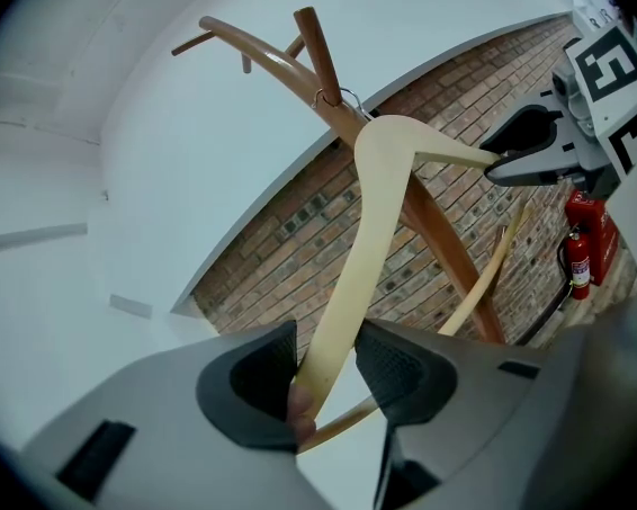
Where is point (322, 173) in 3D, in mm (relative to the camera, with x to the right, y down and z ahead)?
(13, -285, 556)

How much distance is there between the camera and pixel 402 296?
60.4cm

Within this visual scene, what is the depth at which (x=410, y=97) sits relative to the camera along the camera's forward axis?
41.9 cm

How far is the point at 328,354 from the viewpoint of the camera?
84 mm

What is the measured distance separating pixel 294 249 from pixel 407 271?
1.421 feet

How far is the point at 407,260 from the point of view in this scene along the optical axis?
0.569 m

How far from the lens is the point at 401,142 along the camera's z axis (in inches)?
3.89

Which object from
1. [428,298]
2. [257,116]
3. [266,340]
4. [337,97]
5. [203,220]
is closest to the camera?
[266,340]

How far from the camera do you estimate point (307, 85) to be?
0.136 m

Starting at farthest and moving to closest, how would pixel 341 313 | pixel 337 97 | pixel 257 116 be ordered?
pixel 257 116 → pixel 337 97 → pixel 341 313

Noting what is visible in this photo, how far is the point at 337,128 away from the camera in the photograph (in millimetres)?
150

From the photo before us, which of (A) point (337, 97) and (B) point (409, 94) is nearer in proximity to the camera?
(A) point (337, 97)

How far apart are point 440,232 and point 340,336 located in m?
0.143

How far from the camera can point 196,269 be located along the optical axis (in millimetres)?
589

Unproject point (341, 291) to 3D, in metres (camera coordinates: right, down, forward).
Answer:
(0.012, 0.020, 0.091)

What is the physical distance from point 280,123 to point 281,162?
121 millimetres

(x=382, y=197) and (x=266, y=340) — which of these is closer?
(x=266, y=340)

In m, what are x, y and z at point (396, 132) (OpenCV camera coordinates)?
(0.057, -0.089, 0.099)

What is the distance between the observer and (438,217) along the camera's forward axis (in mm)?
146

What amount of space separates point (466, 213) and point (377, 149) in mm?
633

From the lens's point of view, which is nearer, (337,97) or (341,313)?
(341,313)

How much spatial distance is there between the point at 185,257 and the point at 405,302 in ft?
2.910

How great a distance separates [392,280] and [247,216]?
0.564m
